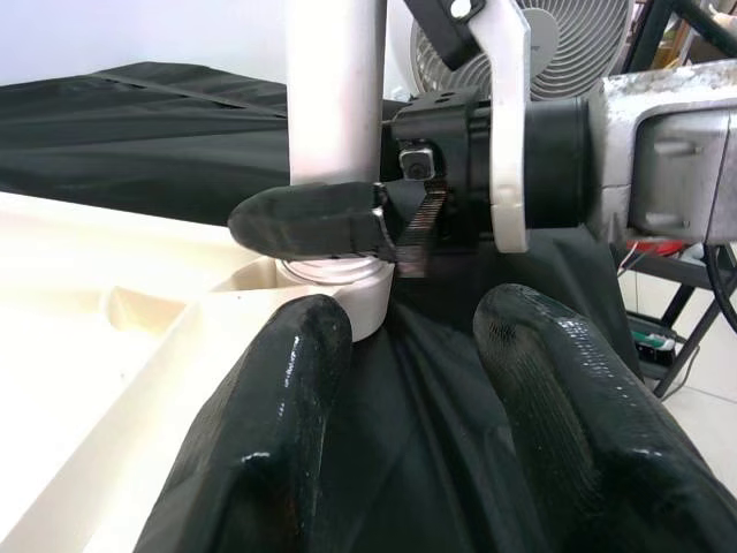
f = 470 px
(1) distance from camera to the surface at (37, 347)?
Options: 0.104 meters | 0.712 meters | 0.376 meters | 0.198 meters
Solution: 0.198 meters
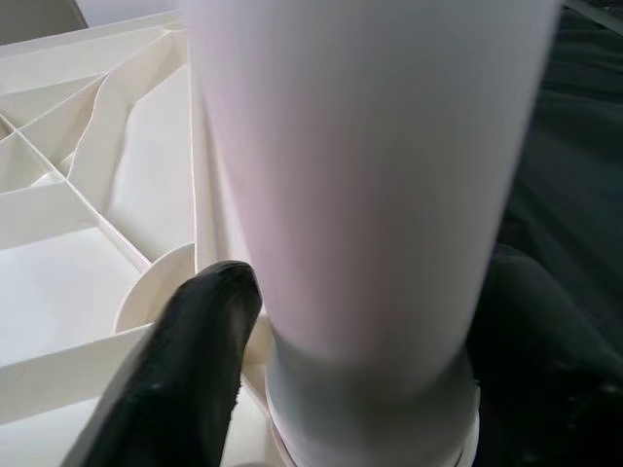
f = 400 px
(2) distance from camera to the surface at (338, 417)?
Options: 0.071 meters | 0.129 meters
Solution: 0.071 meters
